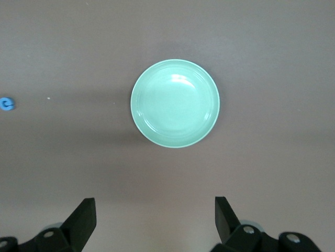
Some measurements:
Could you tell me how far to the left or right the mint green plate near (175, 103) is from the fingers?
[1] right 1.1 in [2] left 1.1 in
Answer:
1
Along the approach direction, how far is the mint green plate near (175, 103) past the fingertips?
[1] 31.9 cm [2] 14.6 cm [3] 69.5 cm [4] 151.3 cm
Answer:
1
